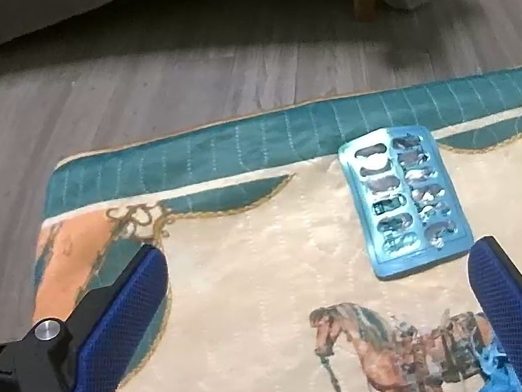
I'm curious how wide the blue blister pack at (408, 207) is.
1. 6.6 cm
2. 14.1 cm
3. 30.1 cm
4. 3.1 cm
1. 6.6 cm
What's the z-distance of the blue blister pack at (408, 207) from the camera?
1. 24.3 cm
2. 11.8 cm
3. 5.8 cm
1. 24.3 cm
